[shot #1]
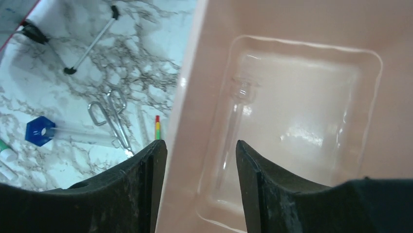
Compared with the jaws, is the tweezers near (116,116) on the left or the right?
Left
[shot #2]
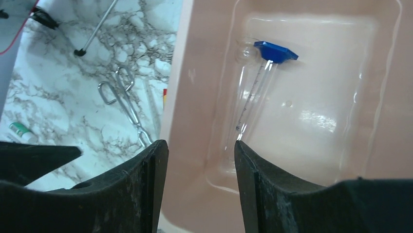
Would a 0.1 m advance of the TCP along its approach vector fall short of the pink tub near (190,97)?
No
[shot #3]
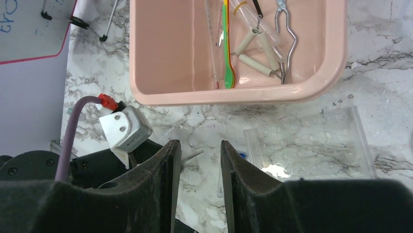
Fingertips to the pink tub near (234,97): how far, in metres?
0.051 m
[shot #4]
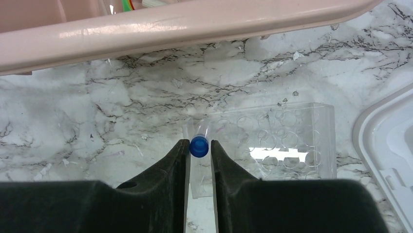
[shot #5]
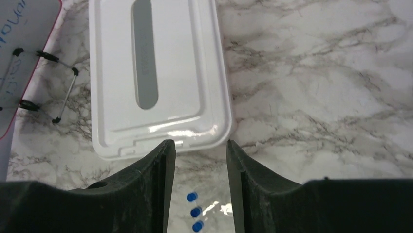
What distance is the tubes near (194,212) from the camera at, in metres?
0.401 m
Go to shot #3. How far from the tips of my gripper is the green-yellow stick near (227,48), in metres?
0.212 m
